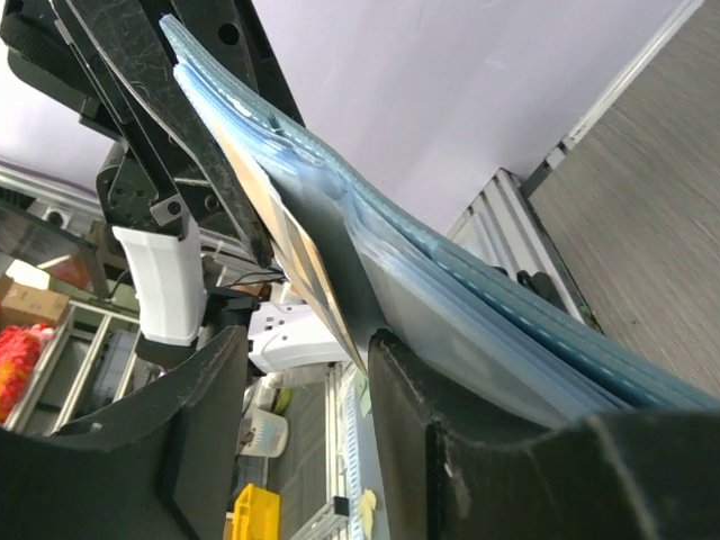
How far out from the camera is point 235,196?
145 millimetres

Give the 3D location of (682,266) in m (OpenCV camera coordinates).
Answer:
(0.269, -0.003, 0.432)

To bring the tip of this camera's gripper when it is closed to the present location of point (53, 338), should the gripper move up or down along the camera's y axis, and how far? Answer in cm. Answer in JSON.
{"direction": "down", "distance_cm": 52.9}

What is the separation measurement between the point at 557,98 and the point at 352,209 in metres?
0.648

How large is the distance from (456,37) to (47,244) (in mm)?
594

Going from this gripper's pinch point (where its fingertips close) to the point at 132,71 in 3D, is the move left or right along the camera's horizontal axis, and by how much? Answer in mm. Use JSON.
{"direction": "left", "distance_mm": 62}

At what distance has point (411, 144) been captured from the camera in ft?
2.272

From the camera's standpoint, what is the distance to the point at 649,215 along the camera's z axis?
47.7cm

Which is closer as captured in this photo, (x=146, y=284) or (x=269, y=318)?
(x=146, y=284)

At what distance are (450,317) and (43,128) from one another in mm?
714

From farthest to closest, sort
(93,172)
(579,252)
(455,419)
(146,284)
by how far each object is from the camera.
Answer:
(93,172)
(579,252)
(146,284)
(455,419)

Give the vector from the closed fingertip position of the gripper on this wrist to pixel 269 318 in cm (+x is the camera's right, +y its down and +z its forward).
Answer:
(-7.8, 3.1, 35.3)

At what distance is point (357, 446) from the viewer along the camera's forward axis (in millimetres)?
832

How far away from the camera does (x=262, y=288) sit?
0.765 metres

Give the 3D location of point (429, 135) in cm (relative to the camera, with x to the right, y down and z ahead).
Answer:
(9.4, -18.5, 68.6)

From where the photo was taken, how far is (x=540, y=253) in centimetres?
58.9

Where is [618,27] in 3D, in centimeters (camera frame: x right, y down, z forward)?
(30.5, -28.8, 60.7)

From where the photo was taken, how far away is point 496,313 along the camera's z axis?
102mm

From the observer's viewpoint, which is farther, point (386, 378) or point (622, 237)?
point (622, 237)

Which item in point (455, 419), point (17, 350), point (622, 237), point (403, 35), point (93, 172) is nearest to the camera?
point (455, 419)

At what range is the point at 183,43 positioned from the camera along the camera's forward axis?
0.123m

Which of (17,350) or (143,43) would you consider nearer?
(143,43)

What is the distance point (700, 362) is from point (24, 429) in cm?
427.8

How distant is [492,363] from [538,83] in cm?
63.3

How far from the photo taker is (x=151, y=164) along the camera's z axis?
0.207 meters

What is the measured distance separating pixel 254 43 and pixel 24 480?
197 mm

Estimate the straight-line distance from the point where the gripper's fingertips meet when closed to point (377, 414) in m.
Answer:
0.041
